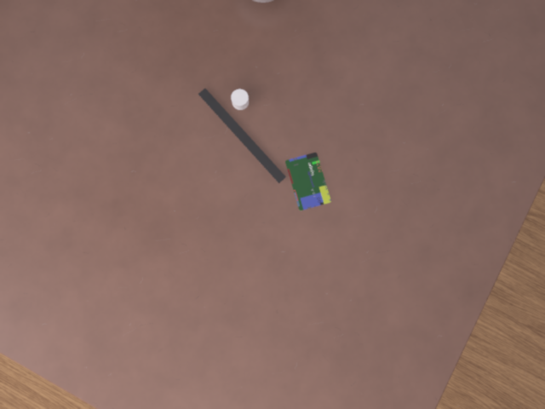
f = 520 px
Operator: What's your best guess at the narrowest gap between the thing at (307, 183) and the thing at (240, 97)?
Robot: 0.110 m.
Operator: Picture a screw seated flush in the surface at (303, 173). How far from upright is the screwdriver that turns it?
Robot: 0°.
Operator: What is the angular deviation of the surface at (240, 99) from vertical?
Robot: 89°.
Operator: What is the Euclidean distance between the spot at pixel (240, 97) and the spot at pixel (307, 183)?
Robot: 0.176 m.
